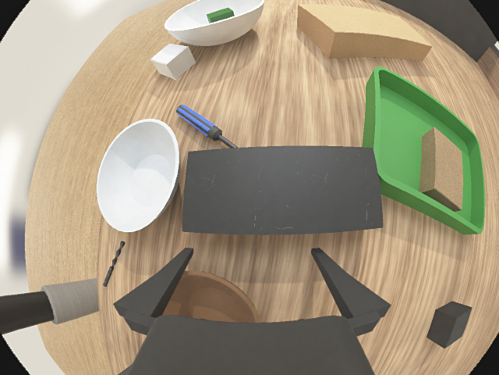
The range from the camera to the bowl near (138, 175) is 170 mm.
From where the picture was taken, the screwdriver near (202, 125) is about 161 mm away.
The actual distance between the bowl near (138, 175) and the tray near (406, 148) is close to 294 mm.
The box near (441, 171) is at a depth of 103 mm.
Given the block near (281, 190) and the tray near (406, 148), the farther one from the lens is the tray.
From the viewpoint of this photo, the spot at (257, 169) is 124 mm away.
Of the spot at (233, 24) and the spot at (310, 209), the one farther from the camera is the spot at (233, 24).
